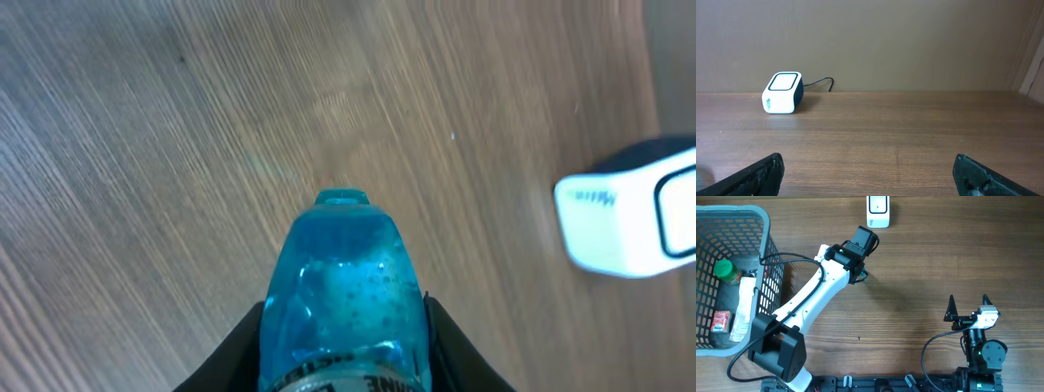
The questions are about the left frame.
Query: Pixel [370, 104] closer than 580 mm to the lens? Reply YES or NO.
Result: YES
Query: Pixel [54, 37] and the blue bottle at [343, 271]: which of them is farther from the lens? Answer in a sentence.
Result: Pixel [54, 37] is further.
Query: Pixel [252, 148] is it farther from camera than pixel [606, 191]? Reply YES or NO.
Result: NO
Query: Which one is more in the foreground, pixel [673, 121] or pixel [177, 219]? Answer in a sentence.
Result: Pretty sure it's pixel [177, 219].
